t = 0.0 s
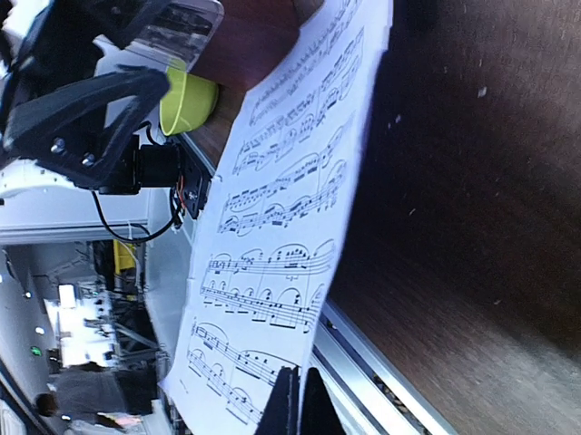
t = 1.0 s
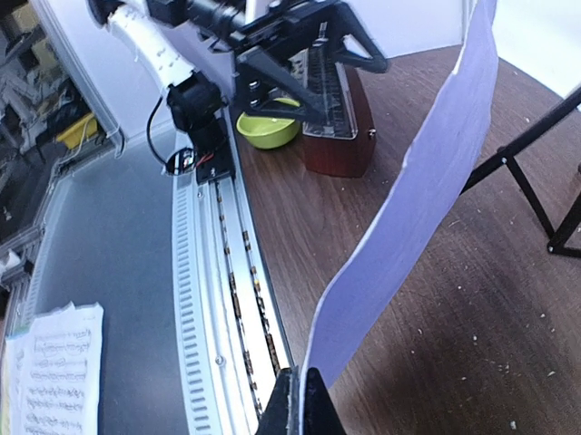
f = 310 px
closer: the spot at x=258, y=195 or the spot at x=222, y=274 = spot at x=222, y=274
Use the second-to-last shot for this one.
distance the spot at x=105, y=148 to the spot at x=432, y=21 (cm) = 18.6
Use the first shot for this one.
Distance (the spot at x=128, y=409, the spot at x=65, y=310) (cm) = 213.8
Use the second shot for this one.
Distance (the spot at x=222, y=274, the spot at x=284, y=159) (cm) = 22.1
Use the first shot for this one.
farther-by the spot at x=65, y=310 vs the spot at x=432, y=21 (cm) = 301.6
